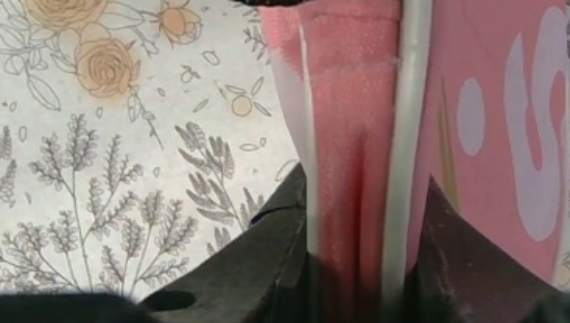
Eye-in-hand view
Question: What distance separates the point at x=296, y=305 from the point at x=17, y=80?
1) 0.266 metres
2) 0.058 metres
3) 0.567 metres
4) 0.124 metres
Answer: 1)

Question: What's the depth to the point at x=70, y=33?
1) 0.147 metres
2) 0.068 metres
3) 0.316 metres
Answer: 3)

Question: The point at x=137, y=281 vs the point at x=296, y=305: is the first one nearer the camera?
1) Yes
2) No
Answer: 2)

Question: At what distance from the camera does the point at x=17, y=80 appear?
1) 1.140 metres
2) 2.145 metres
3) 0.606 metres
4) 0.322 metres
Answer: 4)

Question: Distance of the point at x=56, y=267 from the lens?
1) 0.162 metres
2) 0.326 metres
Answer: 2)

